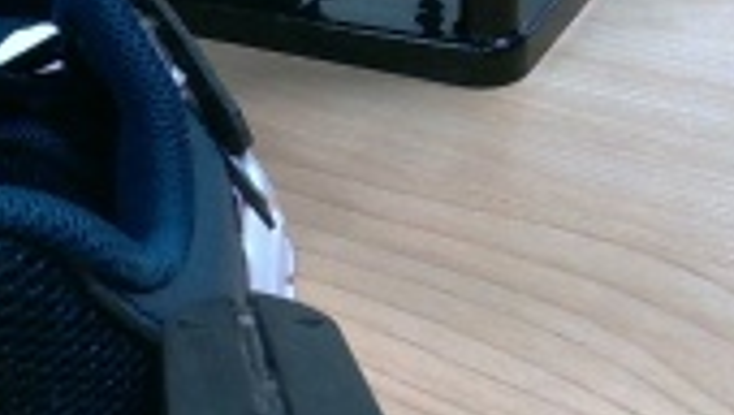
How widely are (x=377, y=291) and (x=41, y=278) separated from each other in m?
0.14

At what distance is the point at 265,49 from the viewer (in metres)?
0.32

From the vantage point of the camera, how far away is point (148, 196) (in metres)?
0.12

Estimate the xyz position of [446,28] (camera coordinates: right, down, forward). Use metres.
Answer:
(0.021, -0.051, 0.291)

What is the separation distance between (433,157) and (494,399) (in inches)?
3.36

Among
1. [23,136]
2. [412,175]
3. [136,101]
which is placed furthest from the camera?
[412,175]

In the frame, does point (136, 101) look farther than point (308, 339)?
Yes

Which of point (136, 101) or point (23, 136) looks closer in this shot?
point (136, 101)

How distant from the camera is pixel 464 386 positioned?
0.642 ft

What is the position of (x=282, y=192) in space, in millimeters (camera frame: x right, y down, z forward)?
(-23, -4, 253)

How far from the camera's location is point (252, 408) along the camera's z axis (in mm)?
82

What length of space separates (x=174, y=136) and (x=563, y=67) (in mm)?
191

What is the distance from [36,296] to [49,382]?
0.01 metres

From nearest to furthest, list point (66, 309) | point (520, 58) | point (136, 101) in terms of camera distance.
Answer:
point (66, 309)
point (136, 101)
point (520, 58)

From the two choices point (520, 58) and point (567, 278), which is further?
point (520, 58)

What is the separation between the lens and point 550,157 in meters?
0.26

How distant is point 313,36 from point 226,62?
0.03m

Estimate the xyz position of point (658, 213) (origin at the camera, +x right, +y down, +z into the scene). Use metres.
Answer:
(0.065, 0.002, 0.237)

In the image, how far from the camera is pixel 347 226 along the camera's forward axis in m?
0.24

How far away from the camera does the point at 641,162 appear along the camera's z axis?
25.4 cm

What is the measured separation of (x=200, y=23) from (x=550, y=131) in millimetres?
126

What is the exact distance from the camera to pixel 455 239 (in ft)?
0.77

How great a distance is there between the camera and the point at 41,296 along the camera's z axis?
0.08 meters
